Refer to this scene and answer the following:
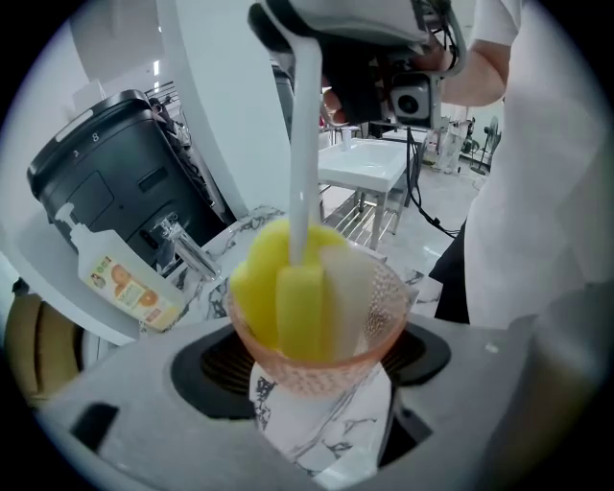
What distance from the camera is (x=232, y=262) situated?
1.080 ft

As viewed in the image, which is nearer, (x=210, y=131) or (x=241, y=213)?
(x=210, y=131)

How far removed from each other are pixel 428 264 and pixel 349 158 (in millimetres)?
1055

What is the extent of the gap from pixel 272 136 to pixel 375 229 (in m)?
0.533

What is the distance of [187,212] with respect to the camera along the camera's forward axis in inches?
18.91

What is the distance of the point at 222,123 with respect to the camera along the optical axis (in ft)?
0.785

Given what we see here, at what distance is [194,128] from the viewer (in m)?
0.286

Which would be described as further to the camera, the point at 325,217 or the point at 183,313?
the point at 325,217

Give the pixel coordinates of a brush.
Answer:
(303, 298)

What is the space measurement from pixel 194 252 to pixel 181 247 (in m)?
0.029

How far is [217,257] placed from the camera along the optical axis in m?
0.339

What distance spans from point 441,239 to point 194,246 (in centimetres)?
176.6

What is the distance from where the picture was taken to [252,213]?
1.273 feet

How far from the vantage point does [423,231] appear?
1244 millimetres

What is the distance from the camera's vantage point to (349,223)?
118.3 cm

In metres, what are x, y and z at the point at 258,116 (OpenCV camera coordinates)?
(-0.132, -0.328, 0.290)

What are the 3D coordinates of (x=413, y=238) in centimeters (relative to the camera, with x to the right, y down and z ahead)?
(98.5, -5.1, 121.5)

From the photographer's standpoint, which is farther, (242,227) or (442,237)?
(442,237)
